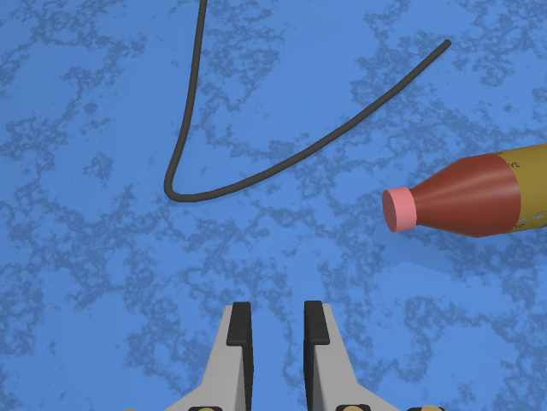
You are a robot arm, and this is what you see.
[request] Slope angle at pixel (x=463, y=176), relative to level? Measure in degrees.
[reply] 30
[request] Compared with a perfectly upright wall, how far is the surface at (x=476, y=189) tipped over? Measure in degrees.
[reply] 67
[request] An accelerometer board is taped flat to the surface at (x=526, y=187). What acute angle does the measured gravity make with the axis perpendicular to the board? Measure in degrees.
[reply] 15
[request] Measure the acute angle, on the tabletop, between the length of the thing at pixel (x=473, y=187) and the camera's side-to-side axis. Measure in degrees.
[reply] 8
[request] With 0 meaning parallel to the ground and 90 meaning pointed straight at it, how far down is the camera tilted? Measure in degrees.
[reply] 71
